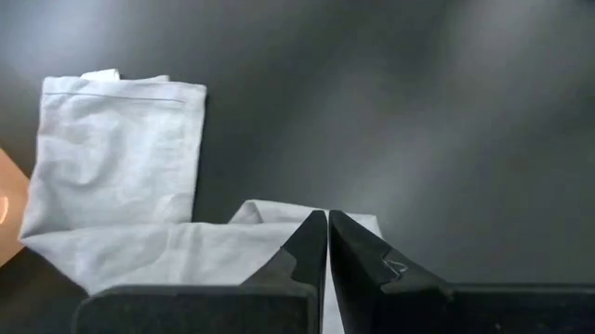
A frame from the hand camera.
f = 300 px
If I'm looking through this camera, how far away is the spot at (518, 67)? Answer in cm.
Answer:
26.7
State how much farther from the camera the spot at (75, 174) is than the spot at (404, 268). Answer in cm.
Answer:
15.7
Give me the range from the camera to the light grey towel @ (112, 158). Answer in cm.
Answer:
23.0
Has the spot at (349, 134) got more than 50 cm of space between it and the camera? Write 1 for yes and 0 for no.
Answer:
0
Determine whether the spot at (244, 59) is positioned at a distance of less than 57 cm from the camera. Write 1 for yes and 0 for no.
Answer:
1
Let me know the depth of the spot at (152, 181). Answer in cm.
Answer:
22.9
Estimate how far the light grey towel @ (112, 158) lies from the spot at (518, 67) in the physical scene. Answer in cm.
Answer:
35.1
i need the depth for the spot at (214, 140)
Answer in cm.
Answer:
24.5
